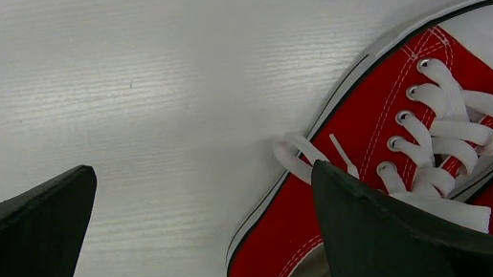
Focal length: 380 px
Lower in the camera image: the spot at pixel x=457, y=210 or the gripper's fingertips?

The spot at pixel x=457, y=210.

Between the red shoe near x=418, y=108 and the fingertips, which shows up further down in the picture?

The fingertips.

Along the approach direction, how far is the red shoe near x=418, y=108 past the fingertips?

~0.056 m.

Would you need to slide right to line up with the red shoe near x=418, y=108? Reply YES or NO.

YES.

